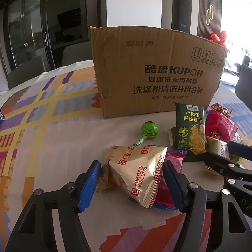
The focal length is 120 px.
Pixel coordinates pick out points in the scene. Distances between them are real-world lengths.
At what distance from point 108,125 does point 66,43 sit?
11.035ft

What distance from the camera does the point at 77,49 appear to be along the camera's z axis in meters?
0.525

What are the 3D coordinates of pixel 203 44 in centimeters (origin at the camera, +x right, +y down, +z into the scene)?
(11.0, -12.3, 11.7)

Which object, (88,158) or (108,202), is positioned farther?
(88,158)

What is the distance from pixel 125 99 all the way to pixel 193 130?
0.365 feet

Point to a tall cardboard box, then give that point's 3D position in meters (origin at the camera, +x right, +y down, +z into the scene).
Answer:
(152,73), at (0.037, -0.074, 0.154)

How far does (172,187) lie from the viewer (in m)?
0.077

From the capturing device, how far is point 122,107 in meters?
0.192

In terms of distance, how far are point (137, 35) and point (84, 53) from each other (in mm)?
576

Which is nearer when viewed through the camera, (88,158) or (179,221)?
(179,221)

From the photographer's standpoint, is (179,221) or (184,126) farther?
(184,126)

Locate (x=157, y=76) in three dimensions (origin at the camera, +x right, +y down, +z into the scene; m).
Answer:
(0.044, -0.072, 0.158)

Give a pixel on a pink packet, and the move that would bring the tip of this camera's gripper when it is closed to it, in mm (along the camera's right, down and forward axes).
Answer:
(177,161), offset (57, 1, 2)

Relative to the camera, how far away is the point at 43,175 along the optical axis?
0.133 meters

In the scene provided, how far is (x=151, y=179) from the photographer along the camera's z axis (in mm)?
92

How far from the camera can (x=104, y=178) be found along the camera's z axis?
112 millimetres

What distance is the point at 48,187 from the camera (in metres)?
0.122

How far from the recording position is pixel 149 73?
0.502 ft

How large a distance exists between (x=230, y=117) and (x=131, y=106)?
0.791 feet
